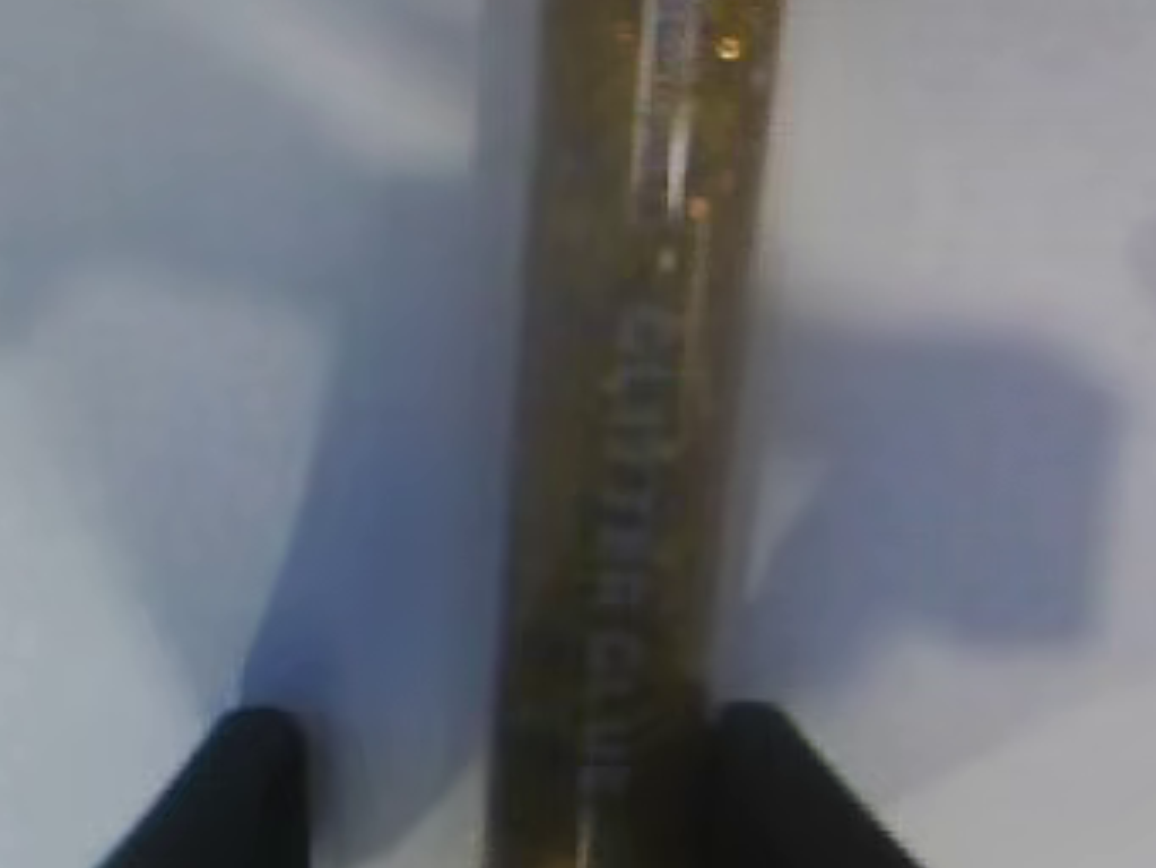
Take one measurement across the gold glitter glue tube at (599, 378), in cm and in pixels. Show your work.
Physical size ≈ 1.3 cm
Edges: (521, 373), (737, 388)
Size in pixels = sqrt((737 - 521)^2 + (388 - 373)^2) = 217 px
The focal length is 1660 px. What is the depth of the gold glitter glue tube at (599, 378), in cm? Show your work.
Depth = focal length * physical size / size in pixels = 1660 * 1.3 / 217 = 9.9 cm
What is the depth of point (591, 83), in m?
0.09
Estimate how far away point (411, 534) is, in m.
0.11
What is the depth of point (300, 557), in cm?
11.5
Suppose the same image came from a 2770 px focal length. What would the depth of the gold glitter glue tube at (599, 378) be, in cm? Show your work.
Depth = focal length * physical size / size in pixels = 2770 * 1.3 / 217 = 16.6 cm
